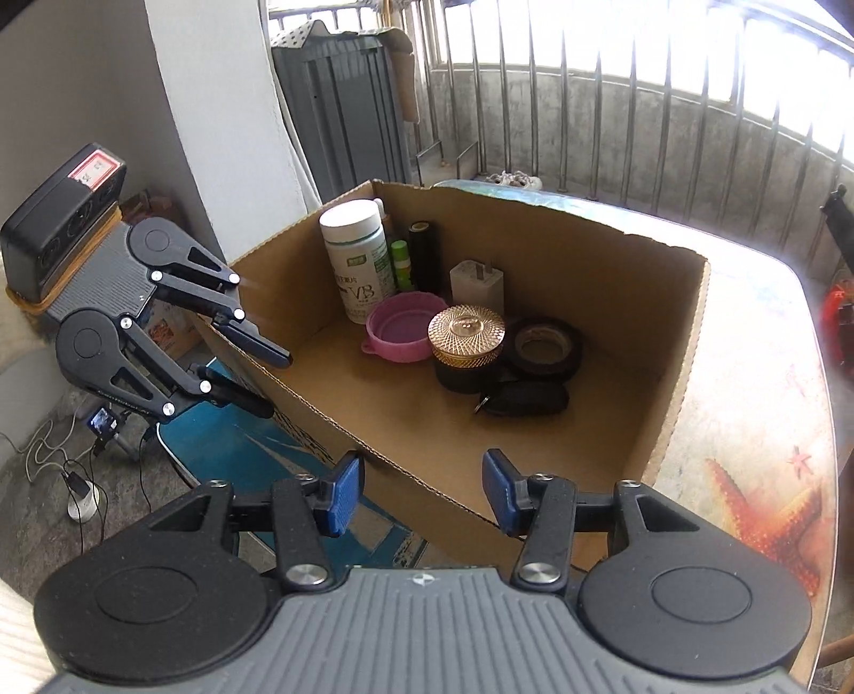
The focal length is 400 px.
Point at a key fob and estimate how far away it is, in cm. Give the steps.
Location: (526, 400)
Edges: (484, 398), (569, 398)
Size in the image = 569 - 484 = 85 px
Real size ≈ 7.6 cm
Depth = focal length · real size / size in the image = 400 · 7.6 / 85 = 35.8 cm
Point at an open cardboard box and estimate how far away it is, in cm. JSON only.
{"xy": [587, 250], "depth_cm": 32.0}
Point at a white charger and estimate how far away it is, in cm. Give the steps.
Location: (476, 280)
Edges: (450, 278), (504, 291)
Size in the image = √((504 - 450)² + (291 - 278)²) = 56 px
Real size ≈ 5.7 cm
Depth = focal length · real size / size in the image = 400 · 5.7 / 56 = 40.7 cm
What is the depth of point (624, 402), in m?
0.329
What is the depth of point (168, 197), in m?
0.876
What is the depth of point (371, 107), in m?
1.096
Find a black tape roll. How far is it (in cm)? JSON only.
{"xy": [545, 346], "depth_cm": 37.8}
